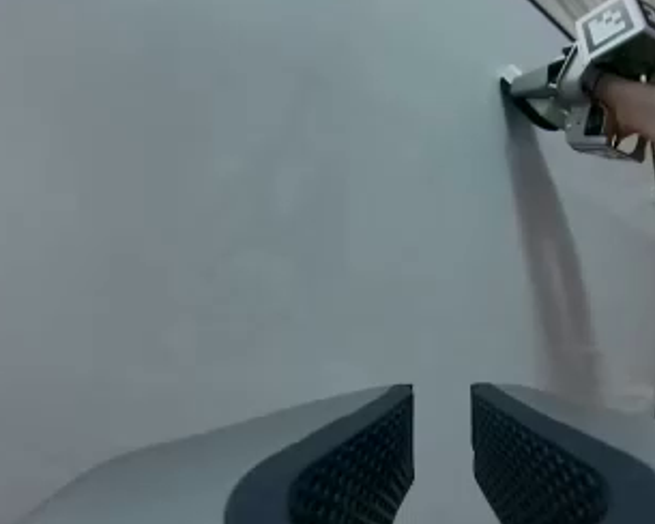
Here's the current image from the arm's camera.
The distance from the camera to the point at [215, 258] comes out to 27.1 centimeters.
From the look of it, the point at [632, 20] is 15.4 centimeters from the camera.
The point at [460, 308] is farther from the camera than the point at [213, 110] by 4.9 centimeters.
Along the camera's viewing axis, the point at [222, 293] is 27.0 centimeters out.
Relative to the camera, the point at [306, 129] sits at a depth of 29.3 centimeters.
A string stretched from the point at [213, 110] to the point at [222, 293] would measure 15.1 centimeters.
